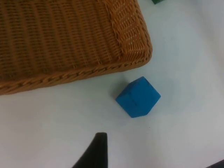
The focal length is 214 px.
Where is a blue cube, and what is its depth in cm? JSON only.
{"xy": [138, 97], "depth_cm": 35.7}
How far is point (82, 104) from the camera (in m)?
0.36
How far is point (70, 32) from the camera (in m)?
0.38
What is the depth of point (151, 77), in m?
0.44
